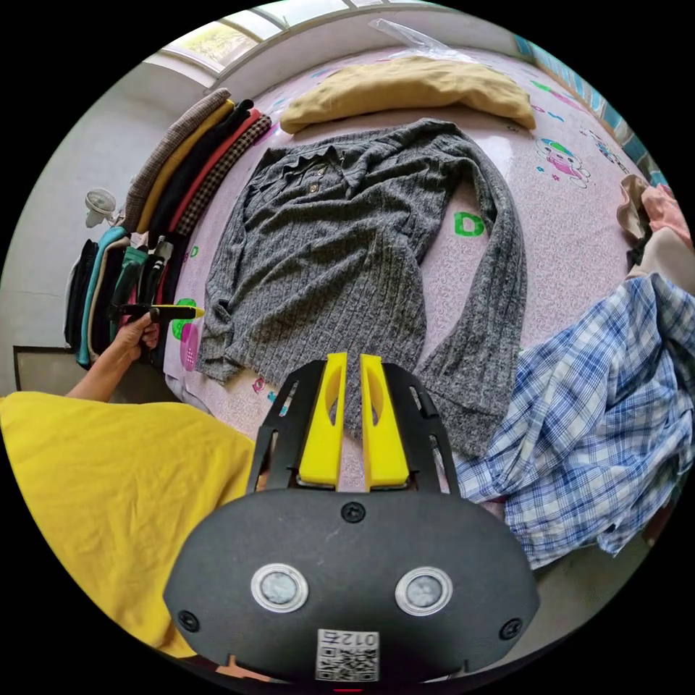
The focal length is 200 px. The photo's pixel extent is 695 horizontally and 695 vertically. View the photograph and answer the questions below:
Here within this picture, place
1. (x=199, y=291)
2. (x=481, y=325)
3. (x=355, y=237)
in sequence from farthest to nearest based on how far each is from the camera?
(x=199, y=291)
(x=355, y=237)
(x=481, y=325)

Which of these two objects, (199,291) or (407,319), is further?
(199,291)

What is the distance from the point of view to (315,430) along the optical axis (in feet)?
0.237

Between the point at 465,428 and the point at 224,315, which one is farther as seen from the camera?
the point at 224,315

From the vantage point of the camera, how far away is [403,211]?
23.7cm

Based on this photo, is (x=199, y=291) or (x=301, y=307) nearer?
(x=301, y=307)

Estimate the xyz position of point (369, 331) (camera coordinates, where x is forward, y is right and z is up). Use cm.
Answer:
(26.8, 2.8, 3.0)

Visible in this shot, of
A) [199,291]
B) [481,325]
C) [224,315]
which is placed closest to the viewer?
[481,325]

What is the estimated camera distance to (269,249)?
0.352m

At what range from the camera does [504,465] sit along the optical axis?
17.5 cm

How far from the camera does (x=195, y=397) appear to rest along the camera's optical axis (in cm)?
45.5

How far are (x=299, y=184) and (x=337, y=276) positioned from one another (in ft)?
0.888

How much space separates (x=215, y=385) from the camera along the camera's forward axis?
1.340 ft

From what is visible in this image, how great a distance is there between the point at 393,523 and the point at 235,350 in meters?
0.386

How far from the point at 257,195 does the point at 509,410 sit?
0.653 m

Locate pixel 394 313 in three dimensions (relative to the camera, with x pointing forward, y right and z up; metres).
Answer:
(0.250, 0.059, 0.053)

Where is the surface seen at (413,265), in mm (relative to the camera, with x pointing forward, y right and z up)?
(224, 78, 108)

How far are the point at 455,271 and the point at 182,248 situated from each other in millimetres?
933

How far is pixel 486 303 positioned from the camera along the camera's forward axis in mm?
185

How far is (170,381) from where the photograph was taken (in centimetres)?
55.7

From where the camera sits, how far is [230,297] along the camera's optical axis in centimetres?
39.1

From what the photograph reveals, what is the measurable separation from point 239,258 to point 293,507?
490mm

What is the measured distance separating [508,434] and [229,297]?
543mm
